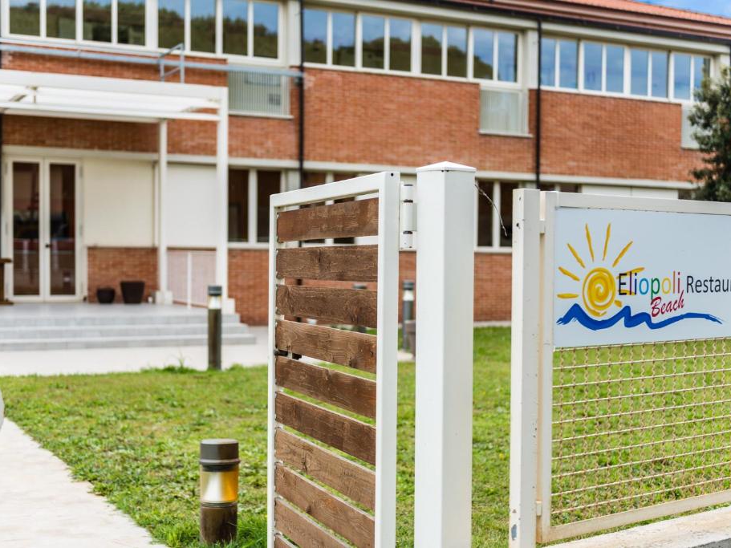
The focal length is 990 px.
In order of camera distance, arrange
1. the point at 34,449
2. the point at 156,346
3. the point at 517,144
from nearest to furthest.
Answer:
1. the point at 34,449
2. the point at 156,346
3. the point at 517,144

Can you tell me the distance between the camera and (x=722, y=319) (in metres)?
4.37

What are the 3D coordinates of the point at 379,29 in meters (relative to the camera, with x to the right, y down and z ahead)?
(0.31, -5.28, 21.31)

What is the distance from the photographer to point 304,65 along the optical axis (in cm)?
2047

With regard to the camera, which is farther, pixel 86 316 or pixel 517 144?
pixel 517 144

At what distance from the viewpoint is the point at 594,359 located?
4.09 metres

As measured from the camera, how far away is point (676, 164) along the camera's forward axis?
24450mm

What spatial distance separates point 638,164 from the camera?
2392 cm

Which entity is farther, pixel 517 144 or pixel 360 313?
pixel 517 144

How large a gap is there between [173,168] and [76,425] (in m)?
12.0

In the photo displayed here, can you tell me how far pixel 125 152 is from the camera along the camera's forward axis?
1936 centimetres

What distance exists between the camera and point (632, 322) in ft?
13.0

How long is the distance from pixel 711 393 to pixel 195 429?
15.6 ft

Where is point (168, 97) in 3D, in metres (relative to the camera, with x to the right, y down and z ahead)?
(-3.29, -2.94, 16.48)

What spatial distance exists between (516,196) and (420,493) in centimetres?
113

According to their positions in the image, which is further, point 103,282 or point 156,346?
point 103,282

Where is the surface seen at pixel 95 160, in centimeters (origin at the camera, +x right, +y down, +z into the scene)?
(-527, -222, 1927)

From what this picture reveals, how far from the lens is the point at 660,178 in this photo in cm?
2423

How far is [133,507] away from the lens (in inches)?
223

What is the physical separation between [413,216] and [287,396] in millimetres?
1280

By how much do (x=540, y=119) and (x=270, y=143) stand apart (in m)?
6.56

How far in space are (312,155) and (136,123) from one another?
11.9ft

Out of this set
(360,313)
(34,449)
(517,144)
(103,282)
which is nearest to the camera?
(360,313)
